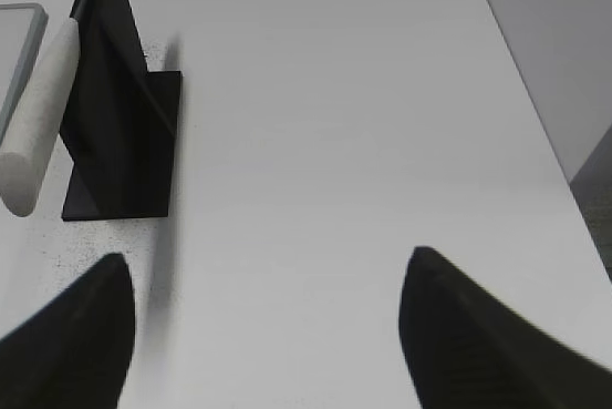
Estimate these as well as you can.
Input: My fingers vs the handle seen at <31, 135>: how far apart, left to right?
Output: Left by 11.0 centimetres.
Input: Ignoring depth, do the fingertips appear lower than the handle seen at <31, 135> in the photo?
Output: Yes.
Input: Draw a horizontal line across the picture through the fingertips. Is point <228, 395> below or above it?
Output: Below.
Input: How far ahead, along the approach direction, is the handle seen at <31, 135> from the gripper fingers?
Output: 14.7 centimetres.
